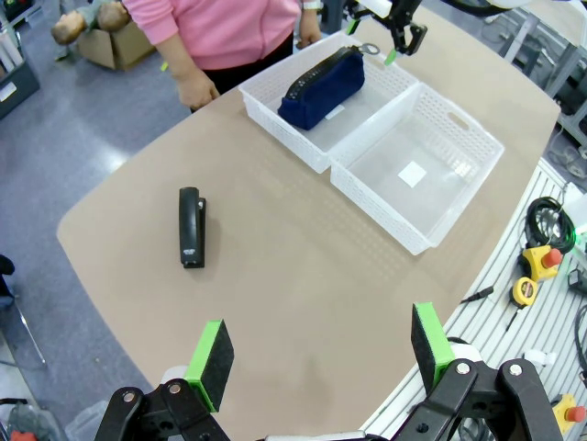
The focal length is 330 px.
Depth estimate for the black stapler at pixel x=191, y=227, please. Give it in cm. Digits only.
47
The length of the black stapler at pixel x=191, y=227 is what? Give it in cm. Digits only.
12
